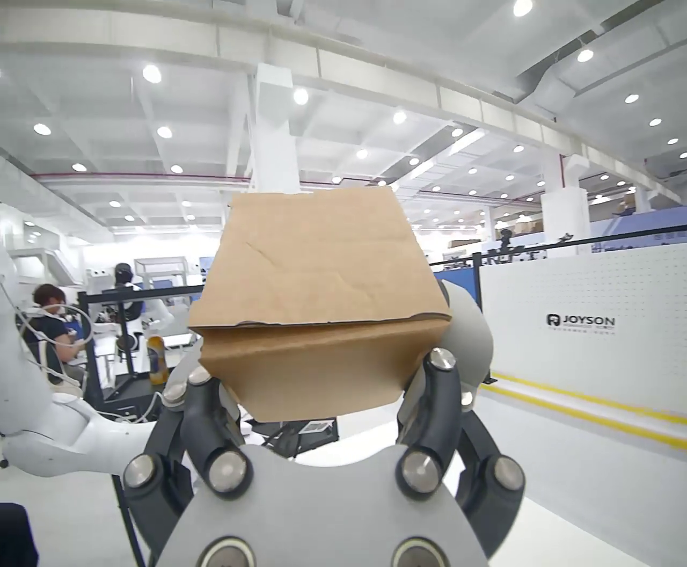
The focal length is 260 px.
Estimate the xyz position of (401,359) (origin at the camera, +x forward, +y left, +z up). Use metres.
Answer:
(0.092, -0.024, -0.026)

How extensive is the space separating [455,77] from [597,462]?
527.1cm

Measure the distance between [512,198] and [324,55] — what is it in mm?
6208

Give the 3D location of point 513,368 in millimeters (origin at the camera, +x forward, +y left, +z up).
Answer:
(1999, -1441, -632)

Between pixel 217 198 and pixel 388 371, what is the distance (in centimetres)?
594.2

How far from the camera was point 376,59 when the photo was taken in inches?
141.83

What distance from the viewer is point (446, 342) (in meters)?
0.089

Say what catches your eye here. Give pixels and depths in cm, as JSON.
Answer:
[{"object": "ceiling", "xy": [375, 80], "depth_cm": 358.2}, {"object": "carton", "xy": [316, 279], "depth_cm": 9.3}]

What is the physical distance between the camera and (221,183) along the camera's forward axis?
486.6cm

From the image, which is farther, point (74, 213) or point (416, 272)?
point (74, 213)

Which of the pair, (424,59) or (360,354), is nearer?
(360,354)

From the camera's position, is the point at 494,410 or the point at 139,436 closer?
the point at 139,436

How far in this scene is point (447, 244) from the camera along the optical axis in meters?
6.865

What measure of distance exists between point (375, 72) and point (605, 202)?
22.102 feet

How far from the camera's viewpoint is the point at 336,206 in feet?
0.387

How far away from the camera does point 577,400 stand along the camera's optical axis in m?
1.642

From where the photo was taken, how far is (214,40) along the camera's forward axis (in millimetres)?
2944

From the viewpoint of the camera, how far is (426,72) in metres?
3.808
